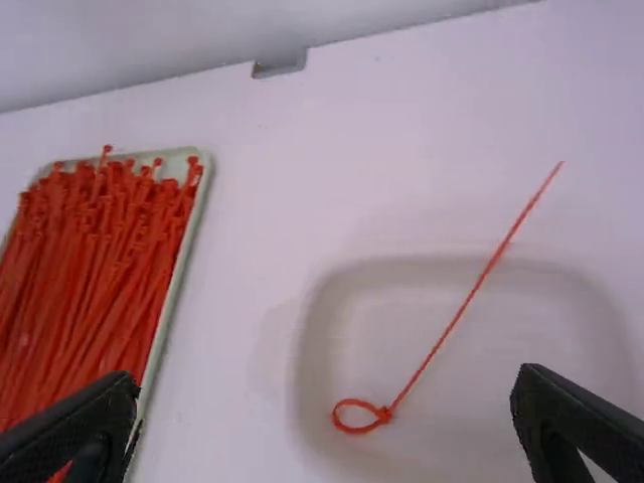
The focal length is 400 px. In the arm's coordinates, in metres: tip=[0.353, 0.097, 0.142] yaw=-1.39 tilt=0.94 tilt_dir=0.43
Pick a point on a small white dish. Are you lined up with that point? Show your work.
Small white dish: pixel (313, 332)
Spot straight below the gripper: (420, 416)
Offset right in the image ≈ -0.061 m
Offset up in the image ≈ 0.052 m
Image right, in the arm's axes = (cos(yaw), sin(yaw)) = (cos(-1.39), sin(-1.39)) = (0.180, -0.984)
Image up, in the arm's axes = (-sin(yaw), cos(yaw)) = (0.984, 0.180)
Move = offset right × image right + offset up × image up = -0.061 × (0.180, -0.984) + 0.052 × (0.984, 0.180) = (0.040, 0.069) m
Target = tip + move = (0.353, 0.097) + (0.040, 0.069) = (0.393, 0.166) m
Length of the move = √(0.040² + 0.069²) = 0.080 m
Lined up (within 0.02 m)? 0.080 ≥ 0.02, so no
